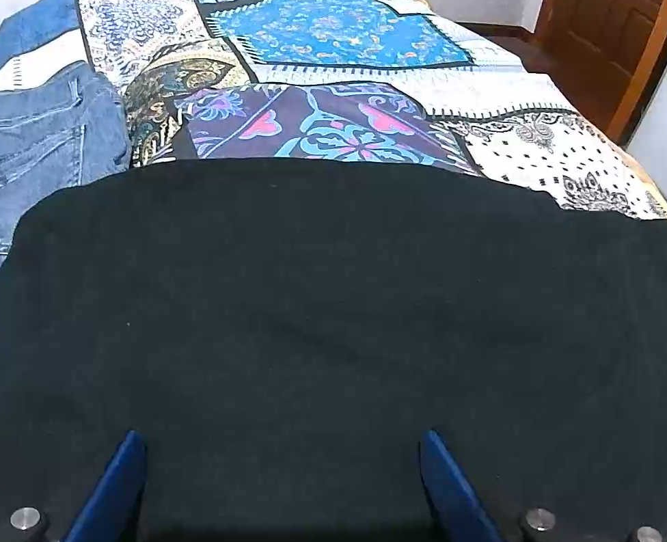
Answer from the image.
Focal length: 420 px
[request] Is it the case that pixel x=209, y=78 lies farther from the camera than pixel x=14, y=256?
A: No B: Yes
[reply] B: Yes
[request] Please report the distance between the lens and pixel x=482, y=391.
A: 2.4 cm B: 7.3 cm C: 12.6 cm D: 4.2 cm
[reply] C: 12.6 cm
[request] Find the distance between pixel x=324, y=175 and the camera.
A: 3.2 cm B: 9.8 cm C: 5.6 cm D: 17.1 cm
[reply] D: 17.1 cm
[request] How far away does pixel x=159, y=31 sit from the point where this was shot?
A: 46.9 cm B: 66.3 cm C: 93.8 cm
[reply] A: 46.9 cm
